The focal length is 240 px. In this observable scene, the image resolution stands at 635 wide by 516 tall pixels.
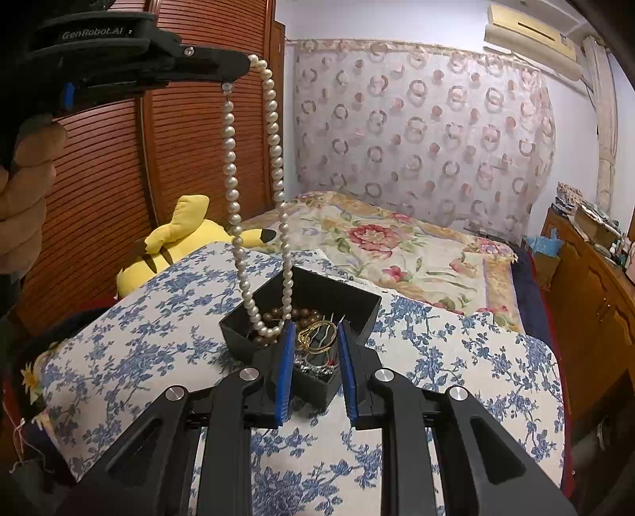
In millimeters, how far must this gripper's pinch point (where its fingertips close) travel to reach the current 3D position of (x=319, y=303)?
182

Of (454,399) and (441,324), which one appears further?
(441,324)

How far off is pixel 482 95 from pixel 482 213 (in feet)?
3.239

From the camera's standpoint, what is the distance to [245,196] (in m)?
1.221

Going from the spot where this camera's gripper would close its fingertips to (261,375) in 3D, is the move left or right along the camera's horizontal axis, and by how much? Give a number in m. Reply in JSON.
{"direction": "left", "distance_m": 0.020}

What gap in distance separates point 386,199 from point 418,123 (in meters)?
0.734

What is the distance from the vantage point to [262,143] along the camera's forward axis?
1203 millimetres

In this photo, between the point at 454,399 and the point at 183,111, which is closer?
the point at 454,399

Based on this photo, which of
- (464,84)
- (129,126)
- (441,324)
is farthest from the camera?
(464,84)

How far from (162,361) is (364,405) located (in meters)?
0.279

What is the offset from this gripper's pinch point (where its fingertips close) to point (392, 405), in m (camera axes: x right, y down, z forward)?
(0.022, 0.005, -0.066)

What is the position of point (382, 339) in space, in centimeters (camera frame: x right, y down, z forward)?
(8.2, 8.8, 28.7)

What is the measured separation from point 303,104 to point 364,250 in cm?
169.1

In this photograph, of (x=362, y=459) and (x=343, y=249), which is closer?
(x=362, y=459)

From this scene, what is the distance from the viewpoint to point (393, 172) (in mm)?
1881

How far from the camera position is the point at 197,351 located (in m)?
0.263

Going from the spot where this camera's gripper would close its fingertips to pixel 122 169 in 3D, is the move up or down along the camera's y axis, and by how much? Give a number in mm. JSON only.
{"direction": "up", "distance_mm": 383}

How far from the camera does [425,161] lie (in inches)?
67.20

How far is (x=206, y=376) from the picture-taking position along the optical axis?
9.27 inches

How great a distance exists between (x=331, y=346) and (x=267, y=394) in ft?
0.662

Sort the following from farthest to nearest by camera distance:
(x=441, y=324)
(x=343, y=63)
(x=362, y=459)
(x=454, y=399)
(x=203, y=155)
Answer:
(x=343, y=63), (x=203, y=155), (x=441, y=324), (x=362, y=459), (x=454, y=399)

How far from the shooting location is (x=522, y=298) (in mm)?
746

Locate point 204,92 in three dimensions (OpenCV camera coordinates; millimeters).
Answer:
(-466, -731, 743)

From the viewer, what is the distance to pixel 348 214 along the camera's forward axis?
4.399 ft

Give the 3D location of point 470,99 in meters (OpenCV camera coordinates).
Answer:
(1.181, -1.290, 1.259)

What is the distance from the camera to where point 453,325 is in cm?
29.9

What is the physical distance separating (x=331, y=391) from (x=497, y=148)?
2075 millimetres
